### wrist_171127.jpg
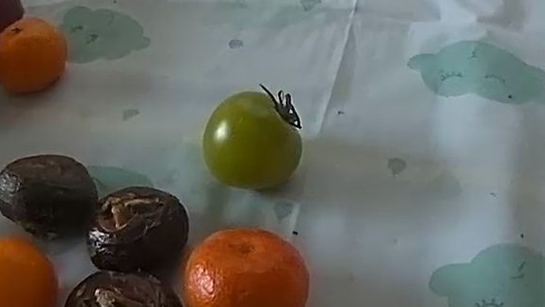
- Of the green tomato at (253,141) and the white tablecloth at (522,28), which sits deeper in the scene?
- The white tablecloth.
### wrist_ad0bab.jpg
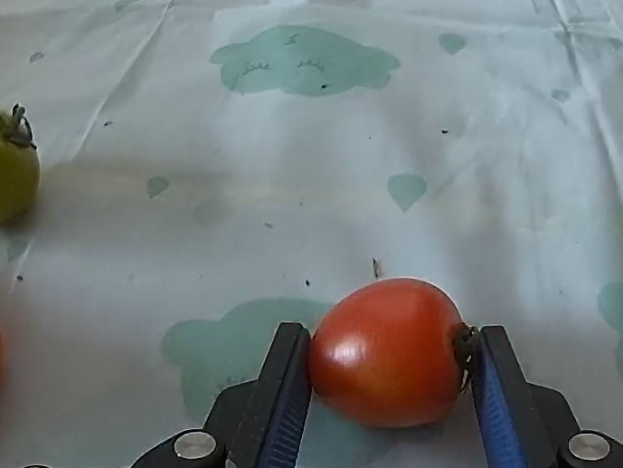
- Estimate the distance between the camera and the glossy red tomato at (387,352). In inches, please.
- About 4.1 inches.
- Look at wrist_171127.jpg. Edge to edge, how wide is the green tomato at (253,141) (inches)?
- About 1.5 inches.
